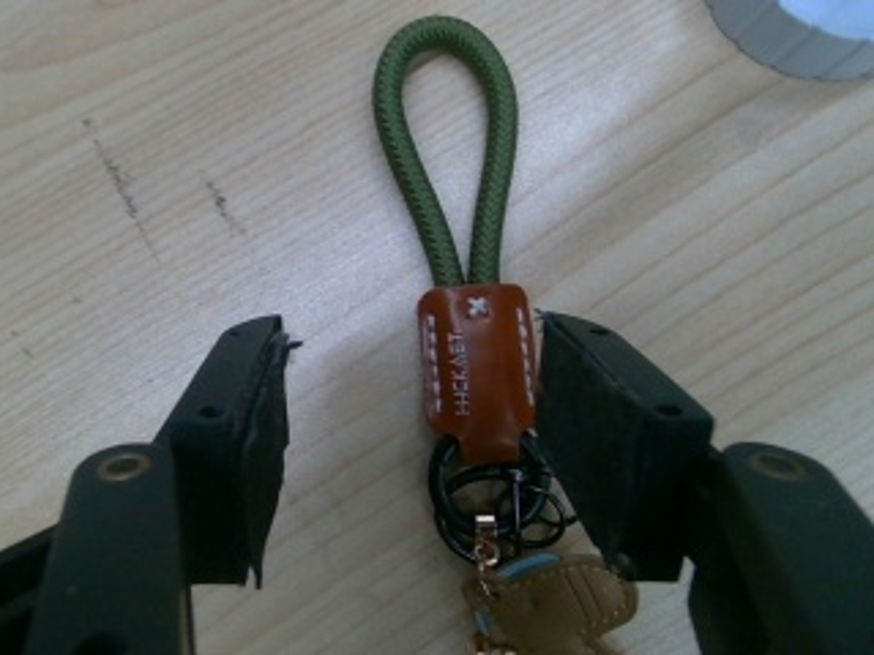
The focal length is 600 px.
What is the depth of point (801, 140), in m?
0.135
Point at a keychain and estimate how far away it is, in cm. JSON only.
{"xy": [547, 599], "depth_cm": 12.5}
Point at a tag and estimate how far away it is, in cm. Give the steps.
Pixel: (479, 361)
Opposite edges: (473, 288), (485, 462)
Apparent size = √((485 − 473)² + (462 − 288)²) = 174 px
Actual size ≈ 3.8 cm
Depth = focal length × actual size ÷ apparent size = 600 × 3.8 ÷ 174 = 13.1 cm
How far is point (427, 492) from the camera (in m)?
0.140
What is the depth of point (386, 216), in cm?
14.4
